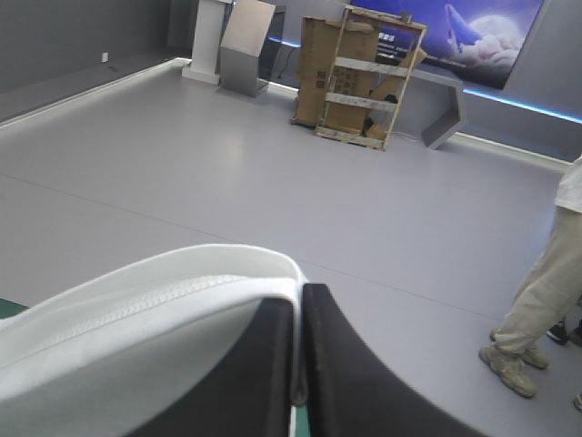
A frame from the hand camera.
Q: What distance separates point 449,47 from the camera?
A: 15.9 ft
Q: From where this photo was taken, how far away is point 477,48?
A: 15.8 ft
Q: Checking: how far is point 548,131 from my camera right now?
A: 15.5 ft
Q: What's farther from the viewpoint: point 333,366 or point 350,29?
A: point 350,29
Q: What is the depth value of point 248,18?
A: 14.0 ft
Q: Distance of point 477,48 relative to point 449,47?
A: 0.9 ft
